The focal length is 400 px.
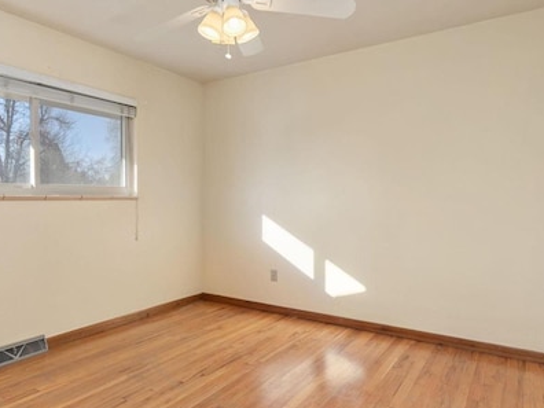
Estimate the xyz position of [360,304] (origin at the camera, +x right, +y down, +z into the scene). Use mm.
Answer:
(761, 893, 3622)

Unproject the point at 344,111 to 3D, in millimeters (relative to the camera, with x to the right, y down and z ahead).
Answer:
(621, -819, 3738)

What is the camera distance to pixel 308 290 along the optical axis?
3.87 m

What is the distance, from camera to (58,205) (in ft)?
9.73

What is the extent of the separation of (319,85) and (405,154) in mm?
1035

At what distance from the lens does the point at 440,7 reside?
2935 millimetres

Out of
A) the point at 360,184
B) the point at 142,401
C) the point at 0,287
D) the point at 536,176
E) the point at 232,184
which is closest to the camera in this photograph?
the point at 142,401

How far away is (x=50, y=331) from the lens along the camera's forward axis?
113 inches

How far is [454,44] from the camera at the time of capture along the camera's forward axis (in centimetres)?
330

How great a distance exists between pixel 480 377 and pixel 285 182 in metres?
2.23

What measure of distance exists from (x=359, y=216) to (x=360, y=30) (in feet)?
4.92

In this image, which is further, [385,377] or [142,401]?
[385,377]

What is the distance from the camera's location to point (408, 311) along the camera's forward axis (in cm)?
344

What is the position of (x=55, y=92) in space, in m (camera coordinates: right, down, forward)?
(-1.69, -0.86, 2.96)

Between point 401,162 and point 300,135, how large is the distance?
982 millimetres

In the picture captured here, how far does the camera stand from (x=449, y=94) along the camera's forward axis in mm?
3313

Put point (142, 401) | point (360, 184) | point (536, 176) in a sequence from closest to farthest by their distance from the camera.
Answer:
1. point (142, 401)
2. point (536, 176)
3. point (360, 184)

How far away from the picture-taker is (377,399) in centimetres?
233

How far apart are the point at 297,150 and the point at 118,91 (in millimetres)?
1747

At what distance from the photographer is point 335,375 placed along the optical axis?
261 cm

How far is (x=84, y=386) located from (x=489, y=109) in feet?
11.1

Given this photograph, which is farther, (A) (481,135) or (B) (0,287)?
(A) (481,135)

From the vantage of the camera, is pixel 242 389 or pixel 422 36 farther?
pixel 422 36
